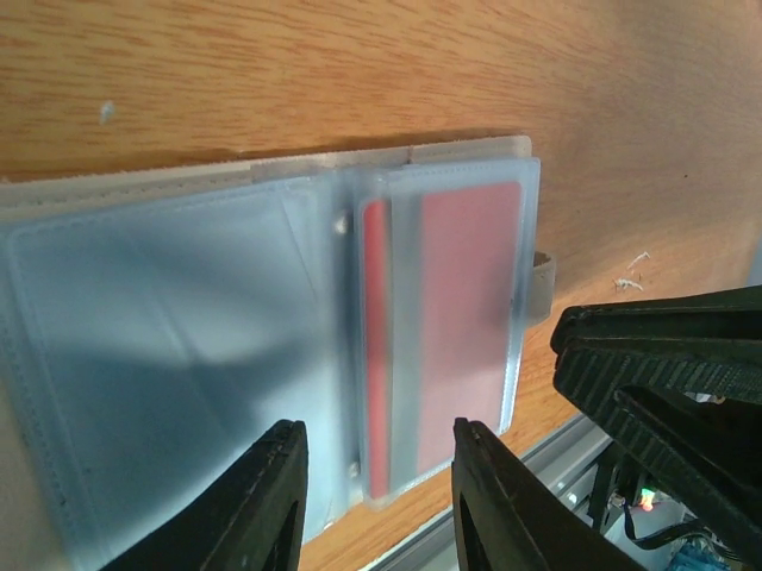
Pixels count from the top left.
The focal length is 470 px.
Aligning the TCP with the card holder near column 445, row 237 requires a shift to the right.
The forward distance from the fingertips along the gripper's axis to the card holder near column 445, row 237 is 0.042 m.
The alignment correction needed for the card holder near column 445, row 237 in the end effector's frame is 0.016 m to the right and 0.030 m up.
